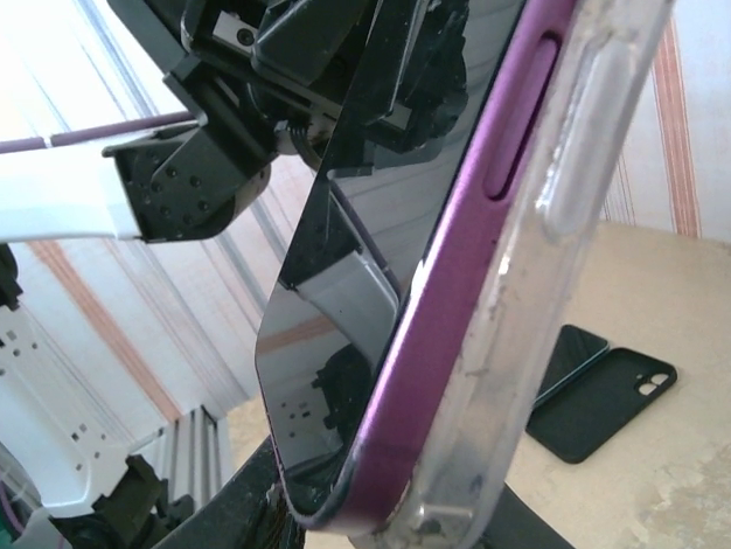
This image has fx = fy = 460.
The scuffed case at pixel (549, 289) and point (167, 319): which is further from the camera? Point (167, 319)
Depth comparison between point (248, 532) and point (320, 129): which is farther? Point (320, 129)
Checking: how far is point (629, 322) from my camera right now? 54.4 centimetres
